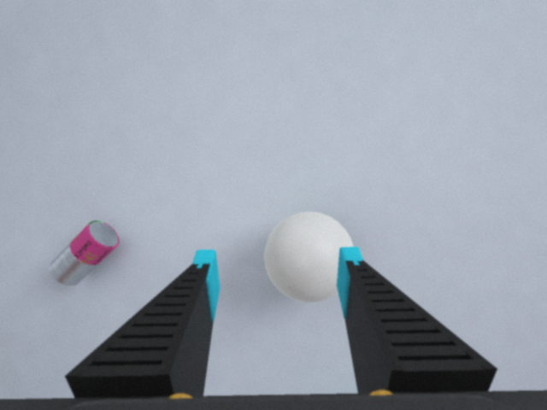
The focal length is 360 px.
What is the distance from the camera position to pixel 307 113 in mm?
299

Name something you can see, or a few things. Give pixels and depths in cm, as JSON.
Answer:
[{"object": "battery", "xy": [84, 253], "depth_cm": 33.2}, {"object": "ball", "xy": [306, 255], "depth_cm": 23.9}]

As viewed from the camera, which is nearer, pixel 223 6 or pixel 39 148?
pixel 223 6

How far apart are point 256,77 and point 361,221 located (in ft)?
0.492

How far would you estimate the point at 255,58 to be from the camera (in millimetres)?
309

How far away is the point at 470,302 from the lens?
0.898 ft

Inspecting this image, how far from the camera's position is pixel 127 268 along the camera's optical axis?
0.357 m

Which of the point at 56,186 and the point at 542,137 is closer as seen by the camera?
the point at 542,137

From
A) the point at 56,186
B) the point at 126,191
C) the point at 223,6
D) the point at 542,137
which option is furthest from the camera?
the point at 56,186

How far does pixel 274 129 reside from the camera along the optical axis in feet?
1.010

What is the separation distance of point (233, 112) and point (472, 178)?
0.197m

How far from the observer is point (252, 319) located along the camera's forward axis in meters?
0.324

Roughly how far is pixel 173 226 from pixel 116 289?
9.2 cm

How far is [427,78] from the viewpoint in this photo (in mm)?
273

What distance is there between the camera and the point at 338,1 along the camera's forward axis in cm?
28.8

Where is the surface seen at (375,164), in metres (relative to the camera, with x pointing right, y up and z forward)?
(0.081, 0.032, 0.287)

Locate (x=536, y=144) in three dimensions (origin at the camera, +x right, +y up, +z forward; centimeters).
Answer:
(18.5, 4.2, 25.6)

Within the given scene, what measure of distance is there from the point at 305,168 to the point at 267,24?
4.93 inches
